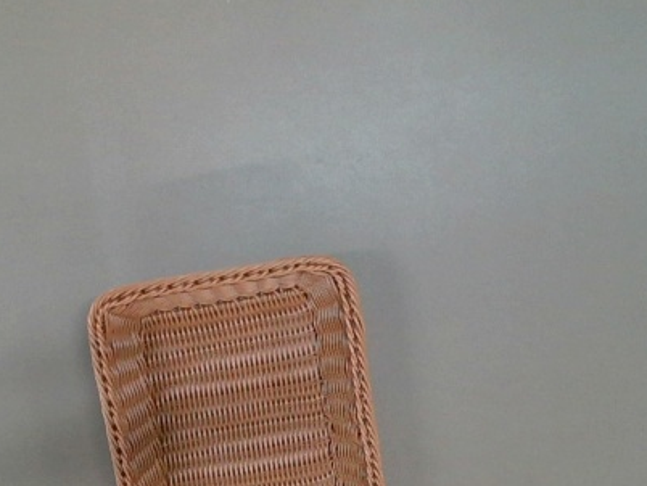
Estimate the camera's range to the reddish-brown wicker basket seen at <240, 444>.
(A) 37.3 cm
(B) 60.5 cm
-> B
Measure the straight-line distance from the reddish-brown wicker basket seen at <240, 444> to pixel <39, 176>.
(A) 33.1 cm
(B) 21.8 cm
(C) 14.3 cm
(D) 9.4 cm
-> A
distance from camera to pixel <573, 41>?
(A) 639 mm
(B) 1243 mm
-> A
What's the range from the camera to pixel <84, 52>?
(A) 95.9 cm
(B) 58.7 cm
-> B
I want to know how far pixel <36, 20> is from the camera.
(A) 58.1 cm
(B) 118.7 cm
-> A
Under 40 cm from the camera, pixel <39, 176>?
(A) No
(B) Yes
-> A
